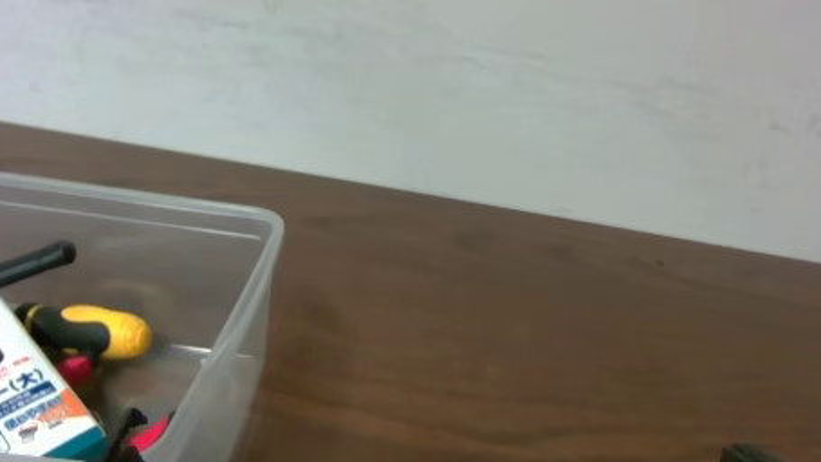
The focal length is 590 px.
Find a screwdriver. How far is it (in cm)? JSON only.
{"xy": [98, 332], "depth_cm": 30.1}
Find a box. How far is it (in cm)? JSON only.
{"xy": [174, 253], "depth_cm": 33.4}
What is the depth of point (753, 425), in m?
0.383
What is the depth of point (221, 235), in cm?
32.6
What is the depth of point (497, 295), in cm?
48.0
